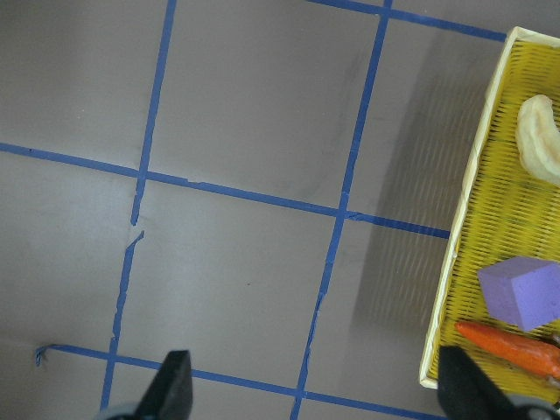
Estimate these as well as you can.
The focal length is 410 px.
1. Judge whether the surface at (275, 362) lies more than 40 cm away from the camera. (Y/N)
Y
2. is the surface at (59, 384) closer than 100 cm to the camera
(Y/N)
Y
3. From the surface at (59, 384), how far is the surface at (40, 333)? Give it in centimeters. Reply in plain English.
Best guess: 7.1 cm.
4. Give the depth of the surface at (454, 200) relative to the camera. Give it in centimeters. Reply in plain English.
Depth: 48.3 cm.
5. How far away does the surface at (264, 306) sit from the point where this was shot? Give it in centimeters. Reply in plain English.
It's roughly 50.1 cm from the lens.
6. the camera and the surface at (365, 132) less than 100 cm apart? (Y/N)
Y
7. The surface at (40, 333): more than 100 cm from the lens or not? (Y/N)
N
